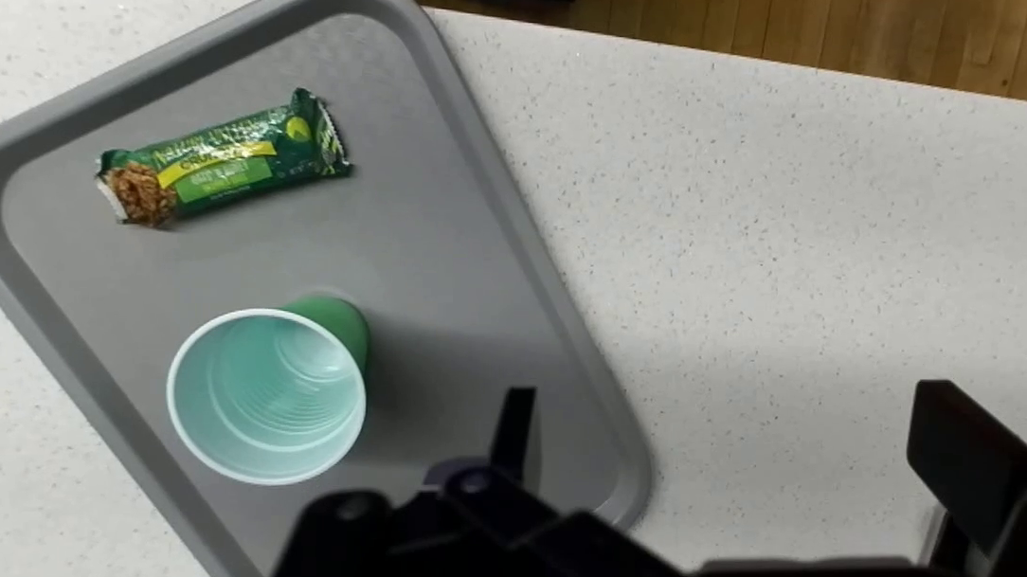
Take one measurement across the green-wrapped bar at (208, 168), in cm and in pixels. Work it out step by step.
Physical size: about 13.4 cm
Endpoints: (108, 201), (335, 127)
Size in pixels = sqrt((335 - 108)^2 + (201 - 127)^2) = 239 px
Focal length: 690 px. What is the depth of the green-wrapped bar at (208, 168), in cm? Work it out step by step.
Depth = focal length * physical size / size in pixels = 690 * 13.4 / 239 = 38.7 cm
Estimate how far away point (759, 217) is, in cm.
47.8
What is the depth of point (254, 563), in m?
0.483
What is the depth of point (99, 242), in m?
0.427
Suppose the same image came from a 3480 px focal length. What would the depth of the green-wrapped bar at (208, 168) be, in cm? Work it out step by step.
Depth = focal length * physical size / size in pixels = 3480 * 13.4 / 239 = 195.1 cm
